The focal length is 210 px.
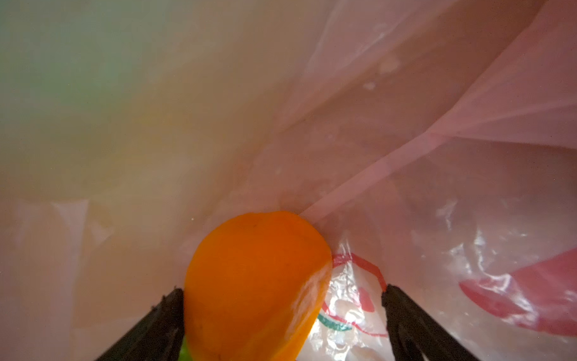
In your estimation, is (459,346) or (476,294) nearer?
(459,346)

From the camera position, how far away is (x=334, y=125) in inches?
4.95

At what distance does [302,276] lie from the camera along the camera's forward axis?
0.097 meters

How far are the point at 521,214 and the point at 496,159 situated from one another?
0.080 ft

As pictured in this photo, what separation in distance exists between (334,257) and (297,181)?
0.159ft

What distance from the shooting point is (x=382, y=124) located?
116 millimetres

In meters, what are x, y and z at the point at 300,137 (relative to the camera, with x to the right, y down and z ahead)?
(0.008, -0.026, 0.135)

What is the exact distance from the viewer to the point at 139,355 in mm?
65

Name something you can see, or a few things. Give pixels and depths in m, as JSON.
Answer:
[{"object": "orange", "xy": [256, 288], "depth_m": 0.089}]

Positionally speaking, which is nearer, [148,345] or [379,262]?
[148,345]

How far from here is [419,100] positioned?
0.354 feet

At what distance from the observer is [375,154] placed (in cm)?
11.8

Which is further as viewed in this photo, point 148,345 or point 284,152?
point 284,152

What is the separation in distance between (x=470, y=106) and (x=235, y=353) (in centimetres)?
14.3

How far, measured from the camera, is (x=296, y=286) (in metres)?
0.095

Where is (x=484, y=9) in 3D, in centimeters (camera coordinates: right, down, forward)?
(8.8, -7.2, 9.5)

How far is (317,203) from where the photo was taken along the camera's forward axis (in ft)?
0.434

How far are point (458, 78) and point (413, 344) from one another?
11.0 centimetres
